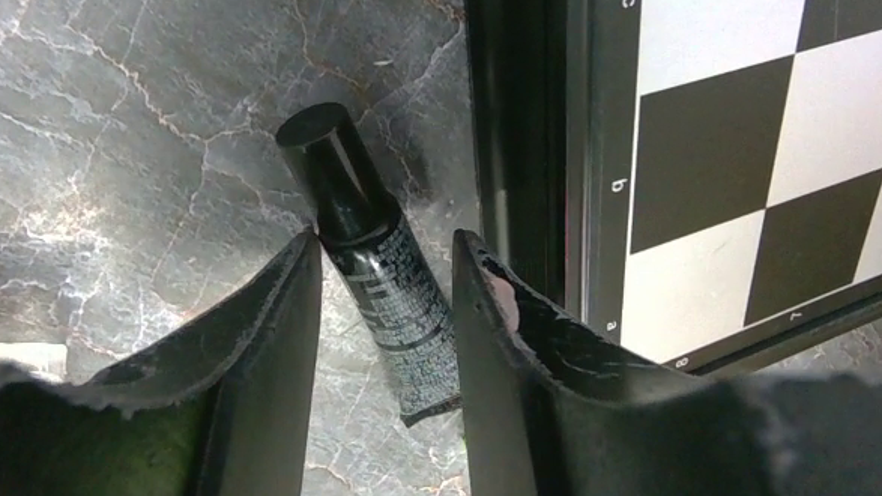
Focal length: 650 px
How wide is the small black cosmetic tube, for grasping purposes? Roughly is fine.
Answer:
18mm
